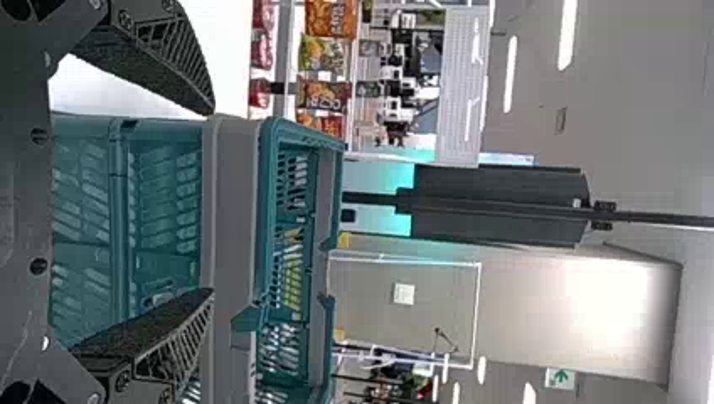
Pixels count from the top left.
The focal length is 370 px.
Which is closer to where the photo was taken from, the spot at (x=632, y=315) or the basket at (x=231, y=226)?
The basket at (x=231, y=226).
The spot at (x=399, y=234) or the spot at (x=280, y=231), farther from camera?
The spot at (x=399, y=234).
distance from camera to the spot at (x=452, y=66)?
About 5.4 ft.
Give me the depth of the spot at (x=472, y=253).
About 7.2 ft.
